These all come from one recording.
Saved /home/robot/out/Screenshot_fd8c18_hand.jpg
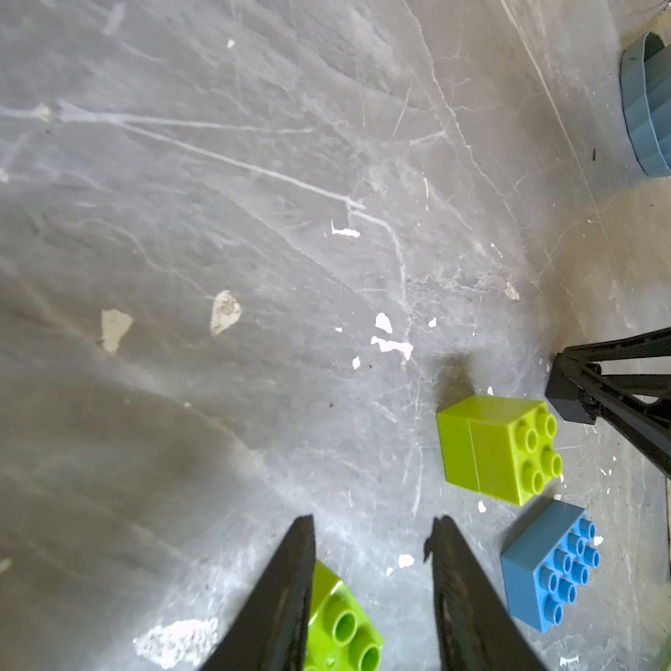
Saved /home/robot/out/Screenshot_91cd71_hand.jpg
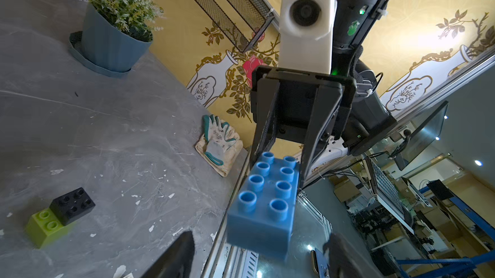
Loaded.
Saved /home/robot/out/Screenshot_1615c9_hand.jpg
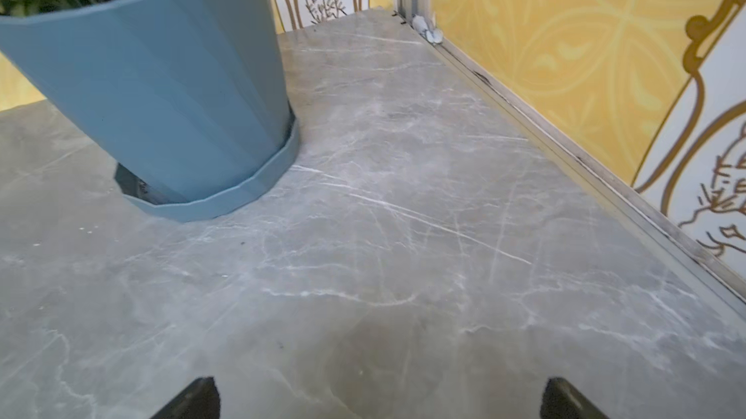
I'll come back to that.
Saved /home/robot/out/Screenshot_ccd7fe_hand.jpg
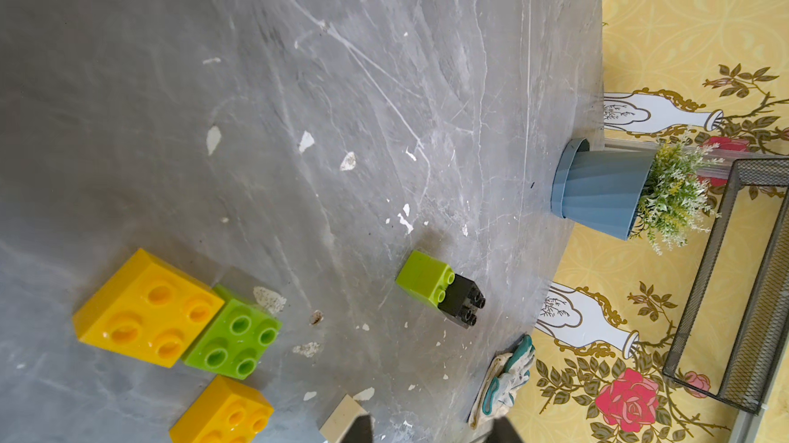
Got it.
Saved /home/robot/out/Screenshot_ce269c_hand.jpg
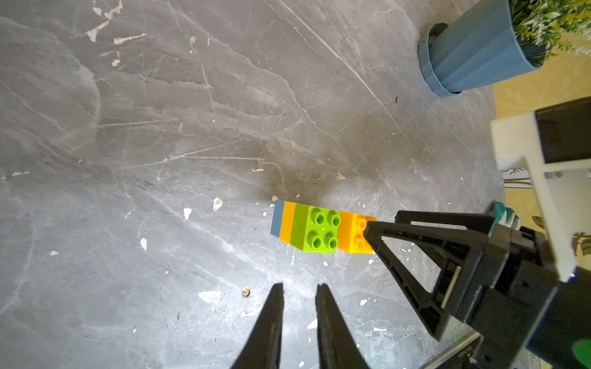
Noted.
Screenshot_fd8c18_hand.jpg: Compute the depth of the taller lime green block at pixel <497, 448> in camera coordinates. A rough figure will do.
0.15 m.

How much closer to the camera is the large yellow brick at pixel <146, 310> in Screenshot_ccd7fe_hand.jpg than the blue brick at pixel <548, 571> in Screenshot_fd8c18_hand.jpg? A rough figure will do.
0.08 m.

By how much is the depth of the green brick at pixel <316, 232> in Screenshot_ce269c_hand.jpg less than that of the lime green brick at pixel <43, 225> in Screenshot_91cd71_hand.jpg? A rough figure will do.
0.05 m.

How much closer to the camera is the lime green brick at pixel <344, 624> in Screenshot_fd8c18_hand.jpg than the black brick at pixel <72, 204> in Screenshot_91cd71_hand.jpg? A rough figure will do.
0.13 m.

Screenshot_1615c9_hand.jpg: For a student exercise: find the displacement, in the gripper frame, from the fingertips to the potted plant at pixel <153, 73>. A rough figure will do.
0.11 m to the left, 0.07 m up and 0.11 m forward.

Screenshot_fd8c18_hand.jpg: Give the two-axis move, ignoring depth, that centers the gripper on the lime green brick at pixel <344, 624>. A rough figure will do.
0.01 m to the left and 0.04 m down.

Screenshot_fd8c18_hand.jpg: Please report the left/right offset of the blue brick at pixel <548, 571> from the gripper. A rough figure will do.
0.09 m to the right.

